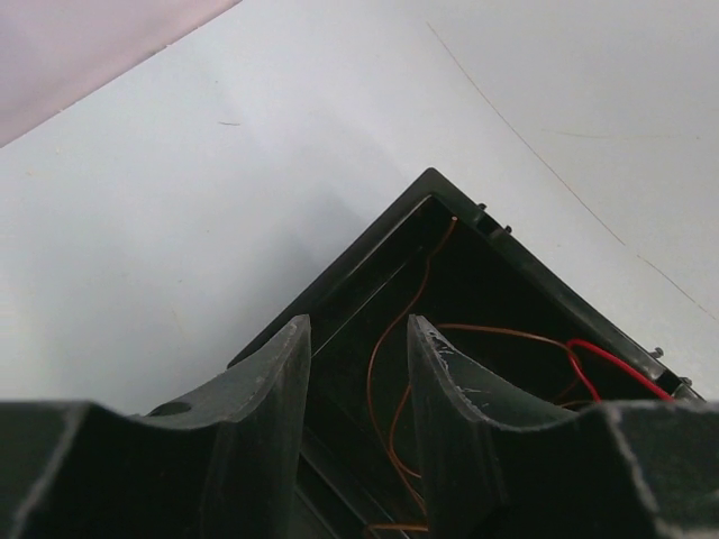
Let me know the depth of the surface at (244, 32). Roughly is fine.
About 12 inches.

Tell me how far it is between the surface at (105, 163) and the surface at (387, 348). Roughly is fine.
About 9 inches.

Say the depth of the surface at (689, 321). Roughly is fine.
About 9 inches.

